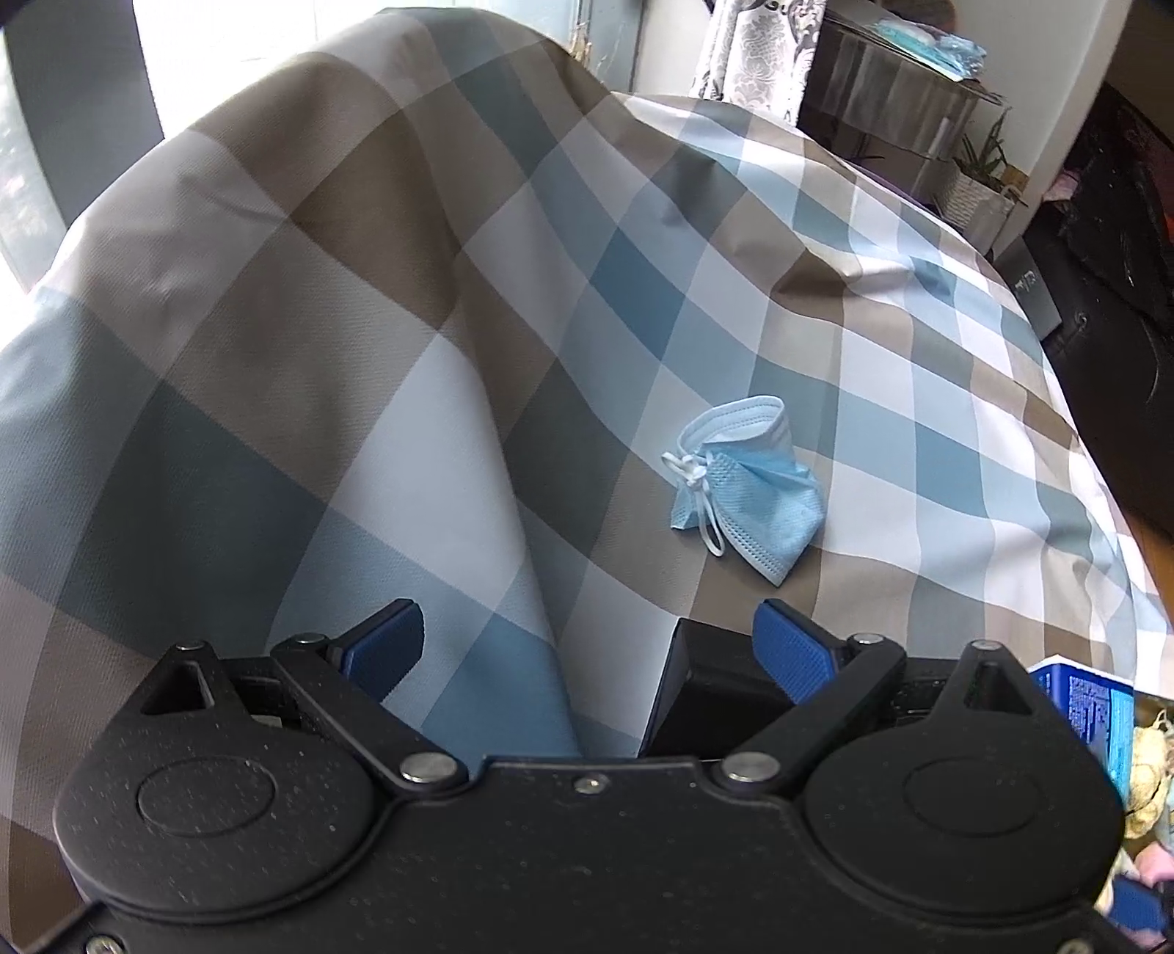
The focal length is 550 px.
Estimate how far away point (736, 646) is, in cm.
21.6
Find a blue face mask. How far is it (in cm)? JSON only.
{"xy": [743, 488], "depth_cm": 24.2}
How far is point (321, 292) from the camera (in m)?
0.138
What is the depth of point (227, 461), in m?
0.117
